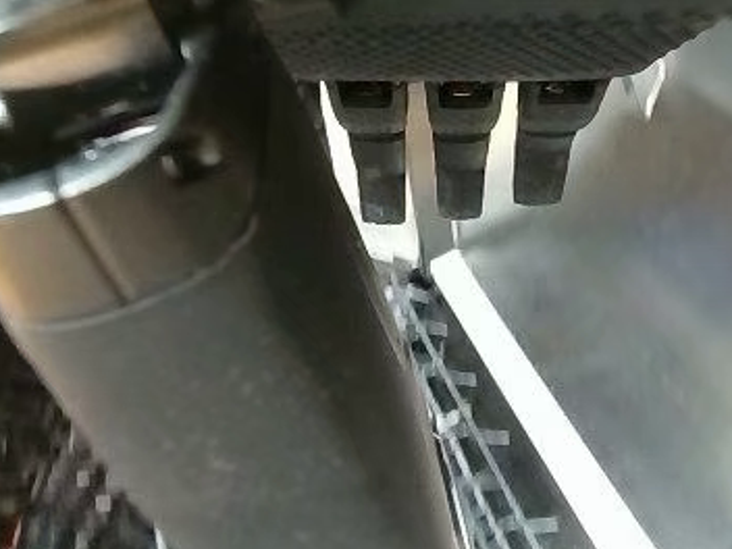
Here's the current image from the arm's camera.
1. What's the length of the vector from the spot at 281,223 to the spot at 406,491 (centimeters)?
4.0 centimeters
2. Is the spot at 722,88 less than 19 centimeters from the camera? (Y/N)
N
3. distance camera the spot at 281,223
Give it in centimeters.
5.9 centimeters
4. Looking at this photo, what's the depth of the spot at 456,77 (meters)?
0.086 meters
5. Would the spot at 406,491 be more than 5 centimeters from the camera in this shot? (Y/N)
Y
